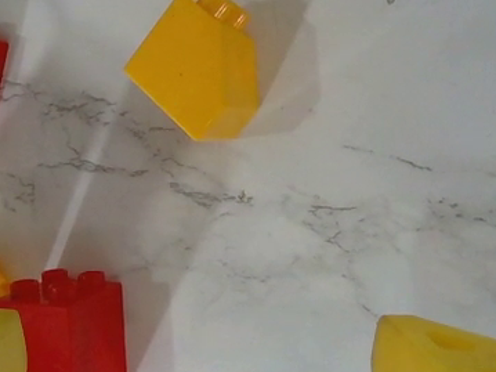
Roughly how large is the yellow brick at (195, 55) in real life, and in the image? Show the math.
Actual size ≈ 4.0 cm
Edge pixels: (157, 24), (257, 106)
Apparent size = √((257 − 157)² + (106 − 24)²) = 129 px
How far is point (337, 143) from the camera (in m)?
0.164
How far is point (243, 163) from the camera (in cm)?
17.6
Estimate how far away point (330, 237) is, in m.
0.165
